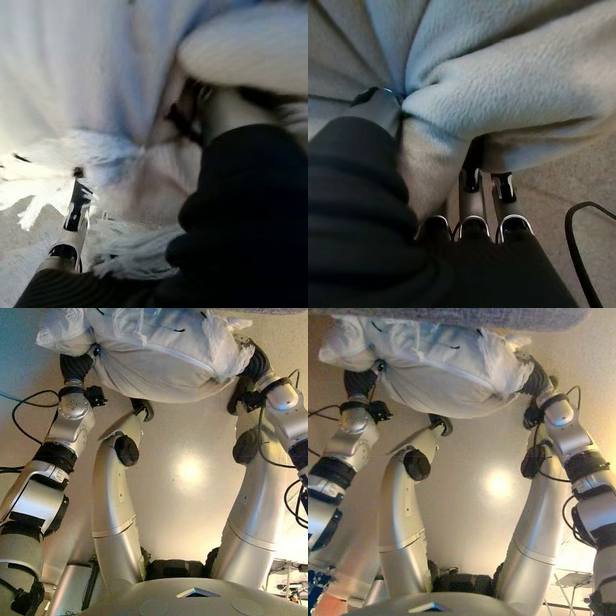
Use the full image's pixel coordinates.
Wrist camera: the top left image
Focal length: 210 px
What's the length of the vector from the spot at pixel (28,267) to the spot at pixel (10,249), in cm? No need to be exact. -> That's roughly 3 centimetres.
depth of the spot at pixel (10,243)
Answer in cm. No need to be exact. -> Around 25 centimetres.
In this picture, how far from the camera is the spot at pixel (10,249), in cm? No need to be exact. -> That's 24 centimetres.
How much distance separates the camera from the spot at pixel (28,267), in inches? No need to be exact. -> The camera is 10 inches from the spot at pixel (28,267).
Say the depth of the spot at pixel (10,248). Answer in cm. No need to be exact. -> I'd estimate 25 centimetres.
